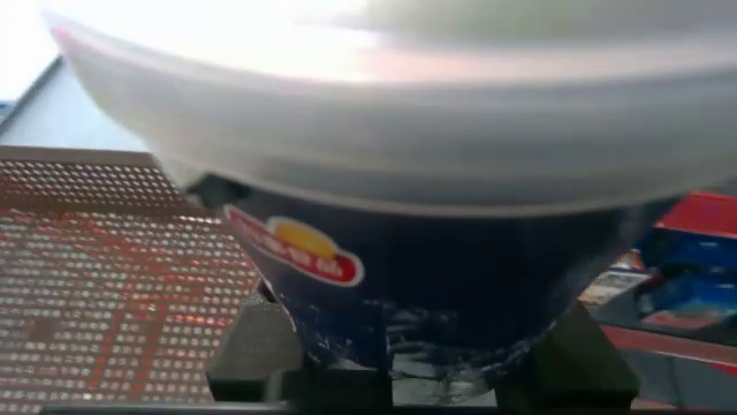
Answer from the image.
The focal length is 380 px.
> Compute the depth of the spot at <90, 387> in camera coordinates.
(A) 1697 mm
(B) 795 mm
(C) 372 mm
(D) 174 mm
(C) 372 mm
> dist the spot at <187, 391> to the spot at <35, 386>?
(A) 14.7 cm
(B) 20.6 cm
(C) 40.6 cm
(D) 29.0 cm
(A) 14.7 cm
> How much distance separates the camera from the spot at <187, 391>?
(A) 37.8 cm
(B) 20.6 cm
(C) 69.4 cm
(A) 37.8 cm
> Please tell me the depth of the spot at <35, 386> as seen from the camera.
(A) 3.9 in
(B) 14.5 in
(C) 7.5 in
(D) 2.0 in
(B) 14.5 in
